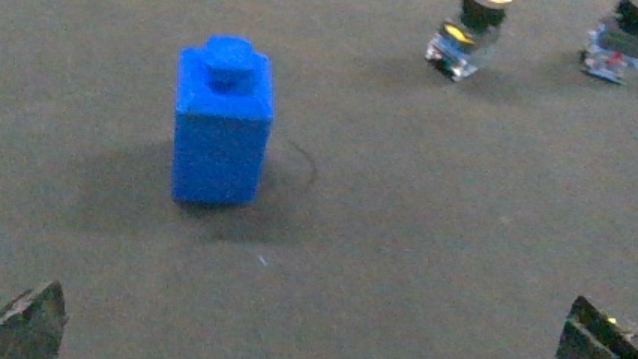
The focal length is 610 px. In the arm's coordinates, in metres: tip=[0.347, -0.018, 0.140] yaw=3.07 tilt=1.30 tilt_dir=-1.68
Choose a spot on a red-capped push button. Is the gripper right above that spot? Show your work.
Red-capped push button: pixel (637, 21)
Where the gripper would land: below the picture
Error right in the picture ≈ 0.281 m
Error up in the picture ≈ 0.325 m
Picture right, in the arm's axes = (cos(yaw), sin(yaw)) = (cos(3.07), sin(3.07)) = (-0.997, 0.072)
Picture up, in the arm's axes = (-sin(yaw), cos(yaw)) = (-0.072, -0.997)
Move = error right · picture right + error up · picture up = 0.281 · (-0.997, 0.072) + 0.325 · (-0.072, -0.997) = (-0.304, -0.304) m
Target = tip + move = (0.347, -0.018) + (-0.304, -0.304) = (0.043, -0.322) m
Length of the move = √((-0.304)² + (-0.304)²) = 0.430 m
Lined up (within 0.02 m)? 0.430 ≥ 0.02, so no
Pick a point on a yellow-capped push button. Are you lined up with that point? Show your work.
Yellow-capped push button: pixel (481, 14)
Where the gripper would land: below the picture
Error right in the picture ≈ 0.157 m
Error up in the picture ≈ 0.304 m
Picture right, in the arm's axes = (cos(yaw), sin(yaw)) = (cos(3.07), sin(3.07)) = (-0.997, 0.072)
Picture up, in the arm's axes = (-sin(yaw), cos(yaw)) = (-0.072, -0.997)
Move = error right · picture right + error up · picture up = 0.157 · (-0.997, 0.072) + 0.304 · (-0.072, -0.997) = (-0.178, -0.292) m
Target = tip + move = (0.347, -0.018) + (-0.178, -0.292) = (0.169, -0.310) m
Length of the move = √((-0.178)² + (-0.292)²) = 0.342 m
Lined up (within 0.02 m)? 0.342 ≥ 0.02, so no
